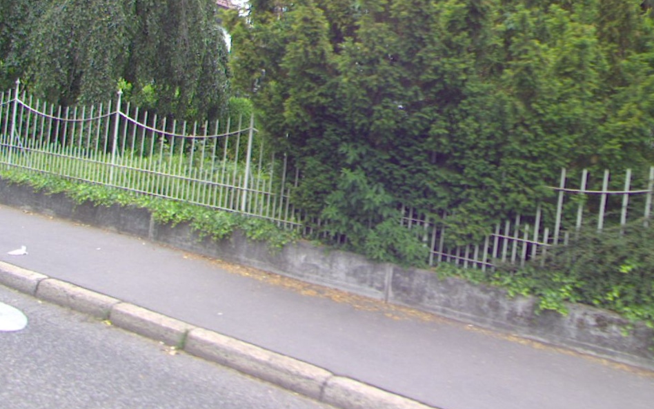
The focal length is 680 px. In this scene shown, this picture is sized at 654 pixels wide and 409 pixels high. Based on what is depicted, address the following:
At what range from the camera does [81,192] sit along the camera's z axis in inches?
350

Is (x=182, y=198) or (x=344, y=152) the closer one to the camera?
(x=344, y=152)

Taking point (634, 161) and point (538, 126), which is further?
point (634, 161)

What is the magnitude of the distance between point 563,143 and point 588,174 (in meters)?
0.54

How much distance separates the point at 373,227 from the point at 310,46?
176cm

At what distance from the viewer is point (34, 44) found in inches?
565

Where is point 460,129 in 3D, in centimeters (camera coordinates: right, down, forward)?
(115, -62, 576)

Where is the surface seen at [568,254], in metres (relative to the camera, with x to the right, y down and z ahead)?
(1.99, 0.39, 5.50)

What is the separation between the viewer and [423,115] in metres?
5.73

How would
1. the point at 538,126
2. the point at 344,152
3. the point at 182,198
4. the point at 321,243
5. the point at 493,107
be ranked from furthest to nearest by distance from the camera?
1. the point at 182,198
2. the point at 321,243
3. the point at 344,152
4. the point at 493,107
5. the point at 538,126

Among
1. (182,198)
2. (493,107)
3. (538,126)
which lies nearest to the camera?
(538,126)

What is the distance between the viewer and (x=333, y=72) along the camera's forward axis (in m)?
6.29

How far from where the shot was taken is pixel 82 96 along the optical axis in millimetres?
11886

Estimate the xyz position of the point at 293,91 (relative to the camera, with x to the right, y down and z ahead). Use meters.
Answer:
(-0.33, -1.10, 6.82)

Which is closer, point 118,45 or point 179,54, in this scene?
point 118,45

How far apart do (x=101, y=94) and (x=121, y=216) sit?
432cm

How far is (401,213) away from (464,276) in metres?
0.91

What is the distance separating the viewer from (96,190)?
8.89 metres

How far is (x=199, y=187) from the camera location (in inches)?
378

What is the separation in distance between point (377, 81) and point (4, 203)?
6.44 metres

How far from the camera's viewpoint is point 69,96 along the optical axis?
14.8m

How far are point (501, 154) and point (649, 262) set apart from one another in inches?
58.3

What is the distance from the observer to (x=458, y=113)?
567 centimetres
